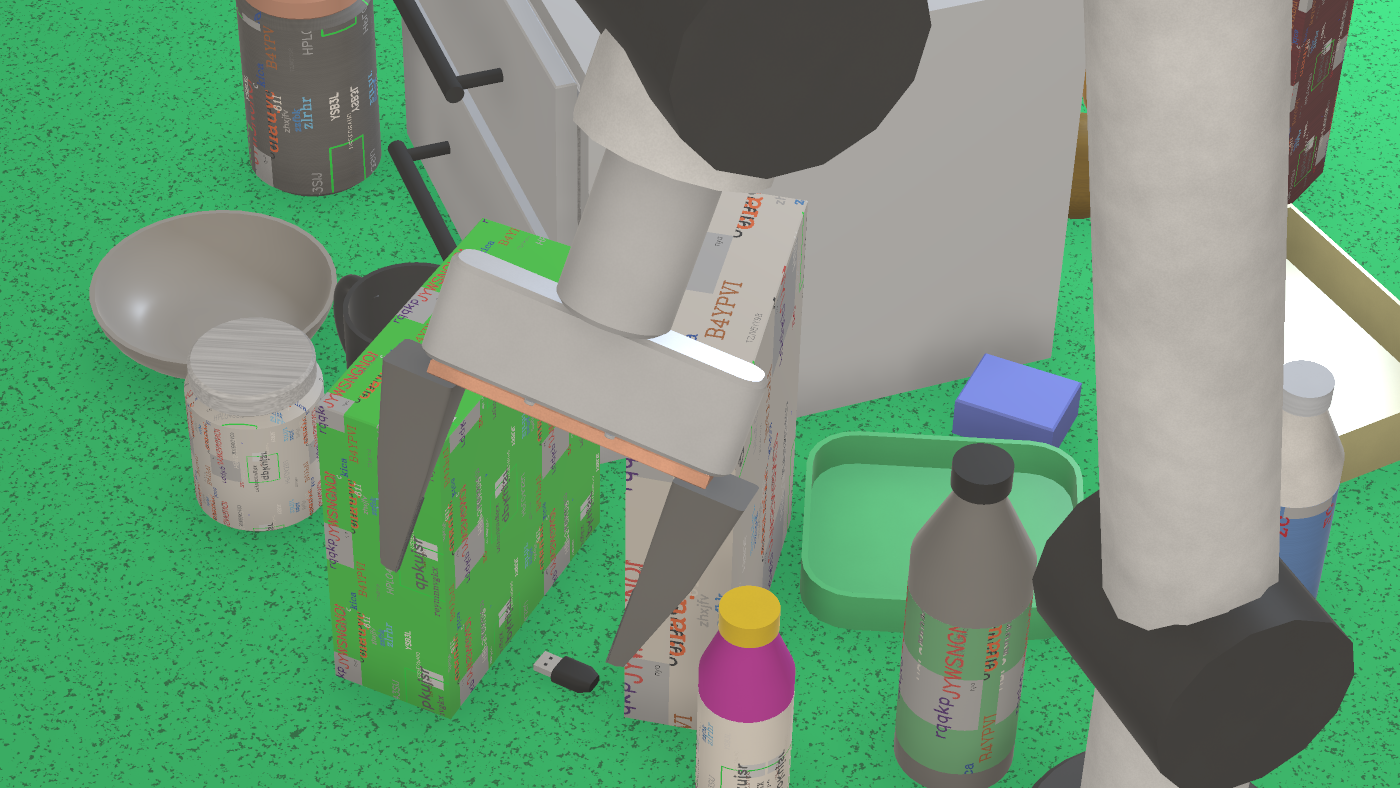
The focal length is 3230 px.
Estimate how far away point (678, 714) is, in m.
1.688
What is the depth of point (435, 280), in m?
1.667
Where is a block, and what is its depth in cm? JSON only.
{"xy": [1016, 403], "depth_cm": 185.5}
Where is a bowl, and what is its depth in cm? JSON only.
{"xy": [208, 282], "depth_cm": 195.5}
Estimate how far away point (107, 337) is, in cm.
192.5
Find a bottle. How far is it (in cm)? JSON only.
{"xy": [745, 696], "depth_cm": 157.5}
